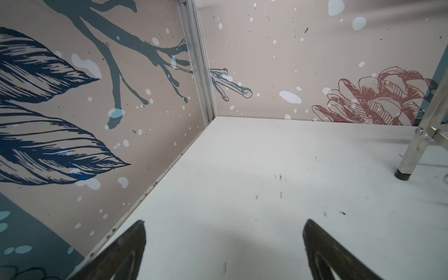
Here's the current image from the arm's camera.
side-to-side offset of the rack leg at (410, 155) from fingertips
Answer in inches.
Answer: Right 11.1 in.
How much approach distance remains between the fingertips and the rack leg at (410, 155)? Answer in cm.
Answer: 13.3 cm.
